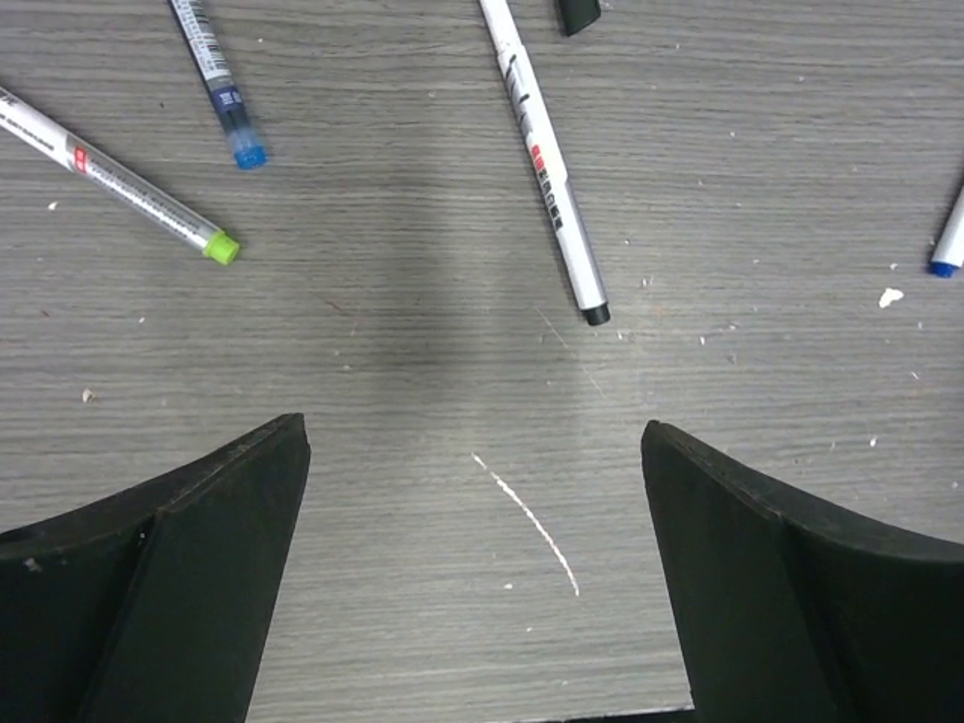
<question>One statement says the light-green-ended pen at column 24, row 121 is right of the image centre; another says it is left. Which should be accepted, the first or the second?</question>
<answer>the second</answer>
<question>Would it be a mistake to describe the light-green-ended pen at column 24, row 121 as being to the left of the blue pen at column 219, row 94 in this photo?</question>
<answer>no</answer>
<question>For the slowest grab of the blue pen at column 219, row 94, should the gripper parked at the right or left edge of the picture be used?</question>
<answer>right</answer>
